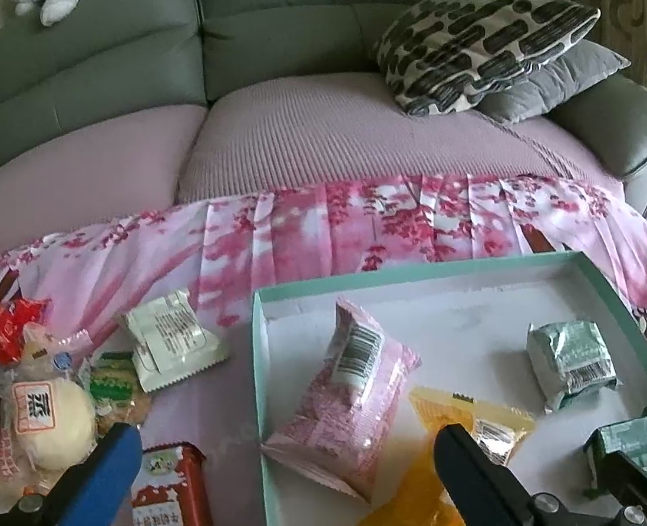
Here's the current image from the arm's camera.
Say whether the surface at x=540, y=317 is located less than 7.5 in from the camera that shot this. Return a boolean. False
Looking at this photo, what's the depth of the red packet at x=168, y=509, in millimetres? Looks like 141 mm.
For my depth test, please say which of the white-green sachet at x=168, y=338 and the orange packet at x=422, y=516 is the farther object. The white-green sachet sits farther back.
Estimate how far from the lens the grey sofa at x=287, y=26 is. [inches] Its depth is about 31.2 in.
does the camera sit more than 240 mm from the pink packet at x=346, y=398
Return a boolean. False
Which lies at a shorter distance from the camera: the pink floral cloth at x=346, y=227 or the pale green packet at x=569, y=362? The nearer one is the pale green packet.
